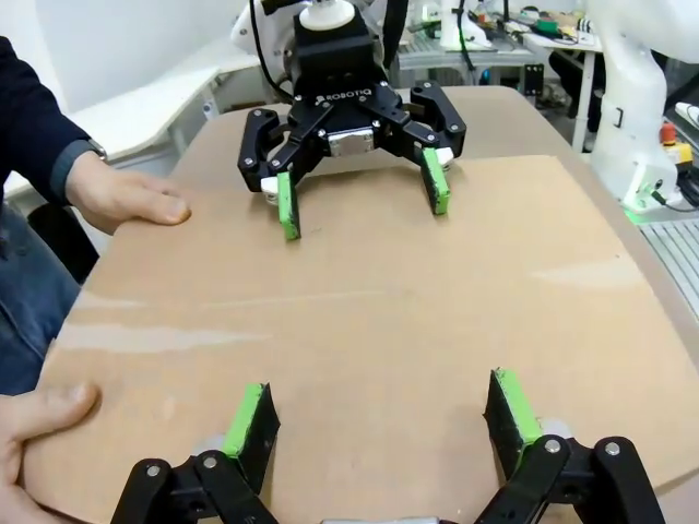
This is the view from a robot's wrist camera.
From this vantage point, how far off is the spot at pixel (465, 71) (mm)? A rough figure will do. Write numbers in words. one thousand four hundred seven millimetres
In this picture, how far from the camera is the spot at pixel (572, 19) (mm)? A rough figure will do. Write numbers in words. one thousand five hundred eighty millimetres
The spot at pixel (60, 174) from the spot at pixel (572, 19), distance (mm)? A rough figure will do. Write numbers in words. two thousand three hundred thirteen millimetres
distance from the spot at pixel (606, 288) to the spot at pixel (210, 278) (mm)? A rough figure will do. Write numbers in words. two hundred seven millimetres
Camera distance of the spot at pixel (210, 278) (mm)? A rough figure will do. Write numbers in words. two hundred nine millimetres
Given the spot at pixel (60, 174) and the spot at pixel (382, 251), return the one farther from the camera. the spot at pixel (60, 174)
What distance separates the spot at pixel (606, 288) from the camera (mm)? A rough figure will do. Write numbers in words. one hundred sixty-seven millimetres
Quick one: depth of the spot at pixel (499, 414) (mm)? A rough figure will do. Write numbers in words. one hundred seventeen millimetres
